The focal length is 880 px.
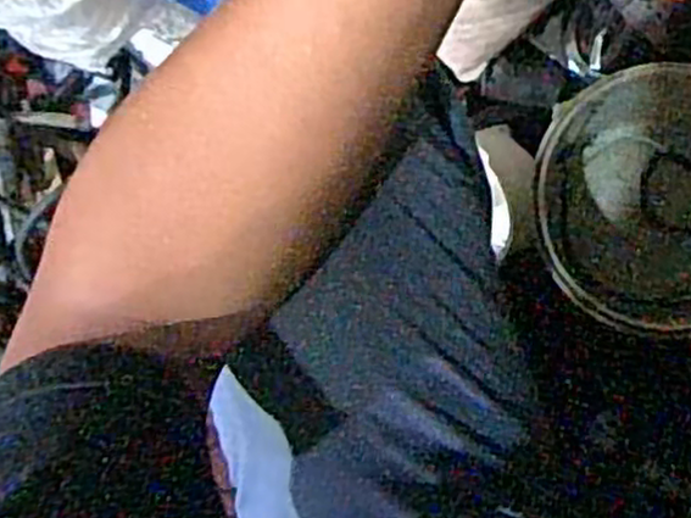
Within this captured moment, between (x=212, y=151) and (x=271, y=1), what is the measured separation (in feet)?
0.18

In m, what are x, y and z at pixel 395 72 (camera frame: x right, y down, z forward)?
(0.018, -0.062, 0.297)

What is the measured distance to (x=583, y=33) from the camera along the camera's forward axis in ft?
2.34

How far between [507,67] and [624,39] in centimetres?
10.5

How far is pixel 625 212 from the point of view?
734 millimetres

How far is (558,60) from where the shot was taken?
71.7cm

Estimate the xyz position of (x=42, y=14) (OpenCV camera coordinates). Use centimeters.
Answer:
(-20.6, -17.0, 66.4)

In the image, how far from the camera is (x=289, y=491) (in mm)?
446

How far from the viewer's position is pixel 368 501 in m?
0.45

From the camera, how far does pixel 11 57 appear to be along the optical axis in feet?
2.58

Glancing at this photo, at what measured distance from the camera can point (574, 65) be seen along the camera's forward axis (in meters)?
0.72

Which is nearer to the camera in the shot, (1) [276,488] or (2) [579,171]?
(1) [276,488]

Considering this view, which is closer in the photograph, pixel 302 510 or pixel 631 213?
pixel 302 510

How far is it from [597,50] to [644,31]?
0.04 meters

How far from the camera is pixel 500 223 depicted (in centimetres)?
67.0

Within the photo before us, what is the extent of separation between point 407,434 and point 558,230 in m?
0.35

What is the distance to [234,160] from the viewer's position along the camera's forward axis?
31.0 cm

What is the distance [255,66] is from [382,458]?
0.736 feet

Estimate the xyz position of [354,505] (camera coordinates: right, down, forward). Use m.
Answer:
(0.006, 0.126, 0.452)

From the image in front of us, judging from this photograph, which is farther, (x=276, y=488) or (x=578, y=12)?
(x=578, y=12)

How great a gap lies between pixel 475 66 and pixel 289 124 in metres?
0.45
